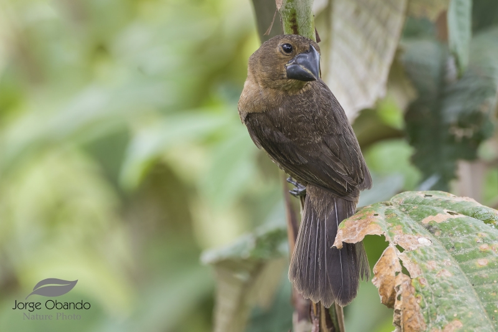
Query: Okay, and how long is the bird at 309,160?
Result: 11.5cm
